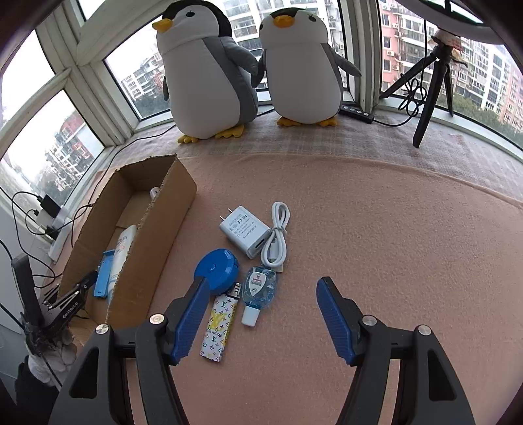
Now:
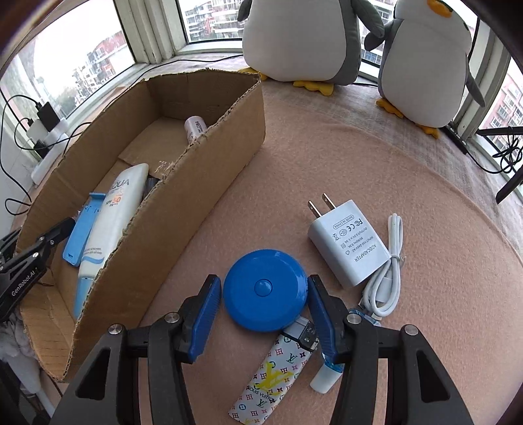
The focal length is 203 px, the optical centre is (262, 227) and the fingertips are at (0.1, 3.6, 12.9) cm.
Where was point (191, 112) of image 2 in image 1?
[152, 184]
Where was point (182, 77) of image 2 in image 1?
[139, 165]
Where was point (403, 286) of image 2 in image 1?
[297, 245]
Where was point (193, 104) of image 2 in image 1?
[151, 179]
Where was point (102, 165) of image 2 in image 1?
[107, 233]
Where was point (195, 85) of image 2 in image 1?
[147, 168]
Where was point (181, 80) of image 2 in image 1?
[139, 167]
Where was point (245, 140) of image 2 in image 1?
[180, 194]
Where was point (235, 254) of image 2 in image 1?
[193, 260]
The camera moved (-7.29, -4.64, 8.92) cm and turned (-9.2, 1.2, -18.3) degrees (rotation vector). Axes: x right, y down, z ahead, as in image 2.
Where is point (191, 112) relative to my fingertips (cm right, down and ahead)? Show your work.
Match in image 1: (152, 184)
Lens distortion: too large to triangulate
Depth ≈ 18.3 cm
Right of the camera ≈ -7.7 cm
Down from the camera ≈ -12.4 cm
From the fingertips = (right, down, depth) − fingertips = (-7.7, -12.4, 18.3) − (0.1, 3.6, 12.9) = (-7.8, -16.0, 5.4) cm
Is that point where the fingertips would close? no
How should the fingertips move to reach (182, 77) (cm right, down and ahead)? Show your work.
Match in image 1: (139, 165)
Lens distortion: too large to triangulate
Depth ≈ 14.8 cm
Right of the camera ≈ -7.9 cm
Down from the camera ≈ -14.9 cm
From the fingertips = (right, down, depth) − fingertips = (-7.9, -14.9, 14.8) − (0.1, 3.6, 12.9) = (-8.0, -18.5, 1.9) cm
Is that point where the fingertips would close? no
